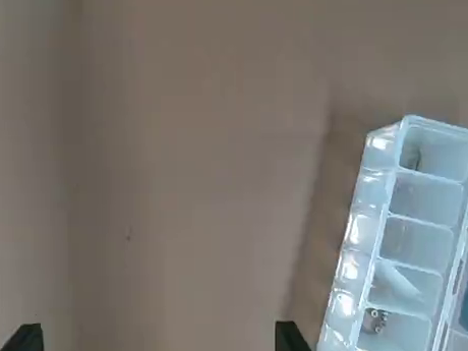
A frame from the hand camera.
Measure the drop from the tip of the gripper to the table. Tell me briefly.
The drop is 40.2 centimeters.
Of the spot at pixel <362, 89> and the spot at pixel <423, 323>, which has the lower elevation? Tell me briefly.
It's the spot at pixel <362, 89>.
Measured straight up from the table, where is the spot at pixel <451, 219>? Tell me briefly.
Its height is 8.8 centimeters.
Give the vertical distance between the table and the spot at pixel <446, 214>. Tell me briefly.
Its height is 8.0 centimeters.
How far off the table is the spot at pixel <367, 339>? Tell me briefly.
It's 6.9 centimeters up.
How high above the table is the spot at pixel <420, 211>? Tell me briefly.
Its height is 4.8 centimeters.
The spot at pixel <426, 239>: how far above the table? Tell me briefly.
Its height is 7.7 centimeters.
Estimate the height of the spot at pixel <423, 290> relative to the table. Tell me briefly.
Its height is 9.0 centimeters.
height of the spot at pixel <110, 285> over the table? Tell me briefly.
Its height is 0.0 centimeters.
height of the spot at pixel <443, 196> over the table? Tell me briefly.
Its height is 7.2 centimeters.
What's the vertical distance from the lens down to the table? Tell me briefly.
It's 55.7 centimeters up.
